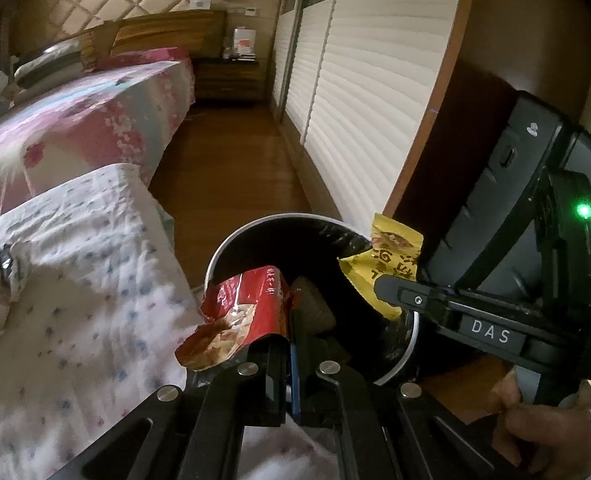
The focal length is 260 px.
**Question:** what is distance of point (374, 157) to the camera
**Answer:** 63.1 centimeters.

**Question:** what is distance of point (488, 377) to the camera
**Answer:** 62.1 centimeters.

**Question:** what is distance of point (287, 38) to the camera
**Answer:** 143.9 centimeters.

